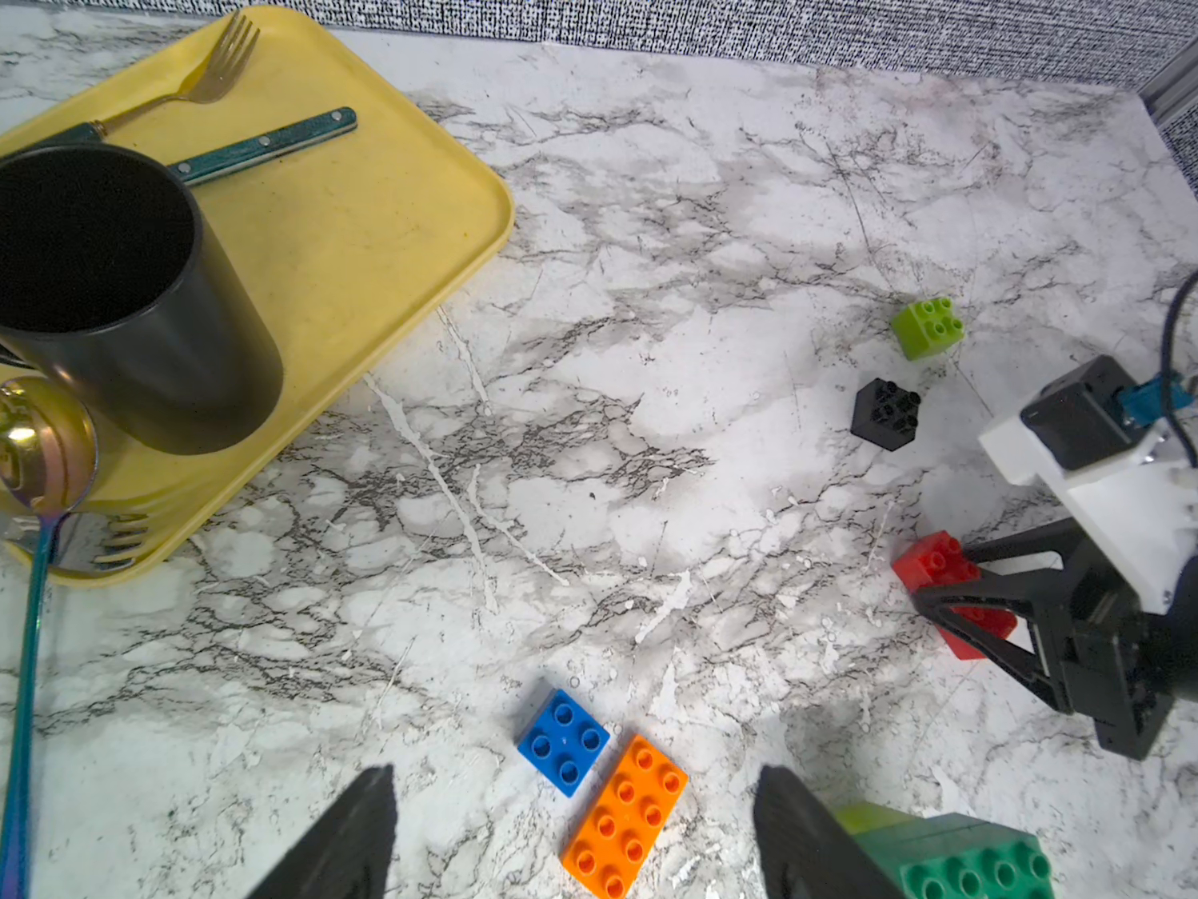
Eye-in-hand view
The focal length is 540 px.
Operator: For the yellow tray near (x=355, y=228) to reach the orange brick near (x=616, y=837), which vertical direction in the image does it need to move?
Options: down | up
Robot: down
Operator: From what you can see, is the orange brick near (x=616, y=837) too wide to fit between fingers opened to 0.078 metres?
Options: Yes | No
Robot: No
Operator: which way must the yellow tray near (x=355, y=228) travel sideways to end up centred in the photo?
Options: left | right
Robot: right
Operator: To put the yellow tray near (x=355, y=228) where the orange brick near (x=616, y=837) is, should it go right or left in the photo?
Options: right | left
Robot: right
